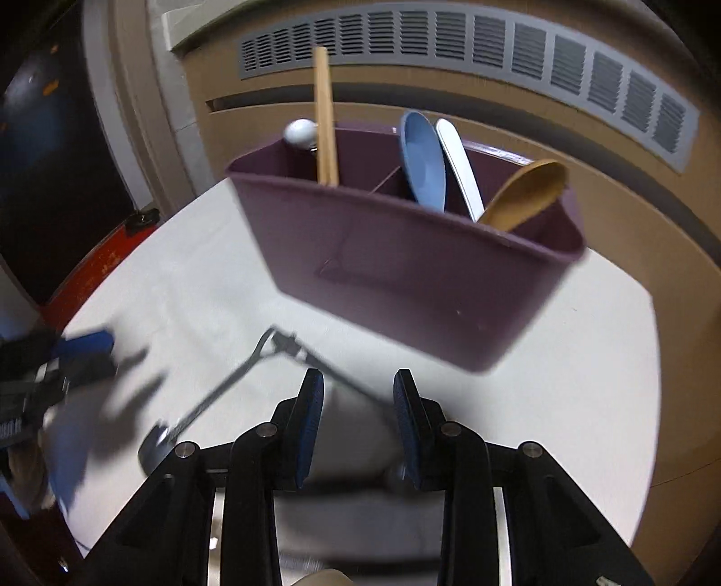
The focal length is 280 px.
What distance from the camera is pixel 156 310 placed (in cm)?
20.4

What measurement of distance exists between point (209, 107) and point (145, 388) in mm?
526

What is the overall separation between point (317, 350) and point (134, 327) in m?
0.183

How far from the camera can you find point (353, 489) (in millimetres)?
121

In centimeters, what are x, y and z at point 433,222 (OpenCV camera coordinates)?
(2.6, -2.9, 9.3)

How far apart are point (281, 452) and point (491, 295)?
9.6 centimetres

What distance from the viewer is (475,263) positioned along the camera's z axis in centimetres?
9.7

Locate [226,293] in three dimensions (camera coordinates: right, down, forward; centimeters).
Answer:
(-10.9, -1.0, 21.1)

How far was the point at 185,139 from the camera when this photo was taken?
0.427 m

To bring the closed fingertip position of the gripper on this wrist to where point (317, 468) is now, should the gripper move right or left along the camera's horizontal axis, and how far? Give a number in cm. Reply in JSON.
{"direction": "left", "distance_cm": 2.3}

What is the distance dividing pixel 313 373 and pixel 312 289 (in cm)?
7.5

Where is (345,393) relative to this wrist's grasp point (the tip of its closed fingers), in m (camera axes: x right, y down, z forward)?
(-0.009, 0.016, 0.028)

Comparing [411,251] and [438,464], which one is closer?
[438,464]

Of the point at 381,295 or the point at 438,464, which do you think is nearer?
the point at 438,464

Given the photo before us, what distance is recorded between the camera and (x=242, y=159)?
0.141m

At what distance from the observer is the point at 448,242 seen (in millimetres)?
96

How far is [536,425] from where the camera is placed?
0.434 ft

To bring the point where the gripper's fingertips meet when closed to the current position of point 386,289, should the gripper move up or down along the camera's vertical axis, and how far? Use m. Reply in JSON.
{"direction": "up", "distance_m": 0.044}

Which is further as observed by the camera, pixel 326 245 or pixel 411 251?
pixel 326 245

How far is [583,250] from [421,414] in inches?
3.32

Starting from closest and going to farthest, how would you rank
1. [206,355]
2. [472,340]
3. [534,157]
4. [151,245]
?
[472,340] < [206,355] < [534,157] < [151,245]

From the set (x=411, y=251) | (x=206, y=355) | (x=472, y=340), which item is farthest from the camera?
(x=206, y=355)

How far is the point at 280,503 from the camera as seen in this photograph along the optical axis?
0.117 metres

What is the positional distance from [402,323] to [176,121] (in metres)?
0.606

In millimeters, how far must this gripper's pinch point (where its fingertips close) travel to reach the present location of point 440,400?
54

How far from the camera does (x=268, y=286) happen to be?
8.36 inches

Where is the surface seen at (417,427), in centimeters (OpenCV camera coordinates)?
(1.8, 3.8, 7.9)
